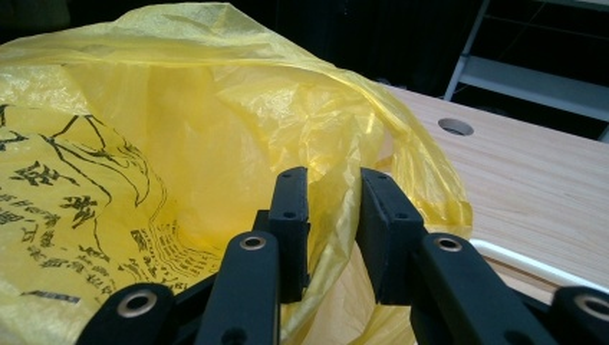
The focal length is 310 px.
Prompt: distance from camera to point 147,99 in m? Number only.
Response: 0.175

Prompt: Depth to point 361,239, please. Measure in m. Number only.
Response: 0.092

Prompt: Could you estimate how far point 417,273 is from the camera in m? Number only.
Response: 0.071

